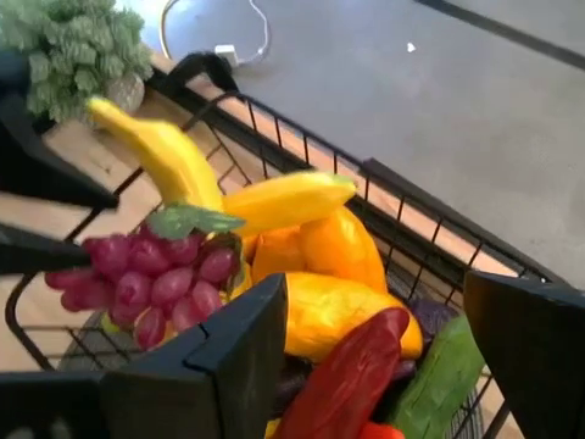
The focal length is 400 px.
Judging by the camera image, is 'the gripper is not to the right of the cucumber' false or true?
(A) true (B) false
(A) true
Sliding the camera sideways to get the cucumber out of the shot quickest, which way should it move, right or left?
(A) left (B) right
(A) left
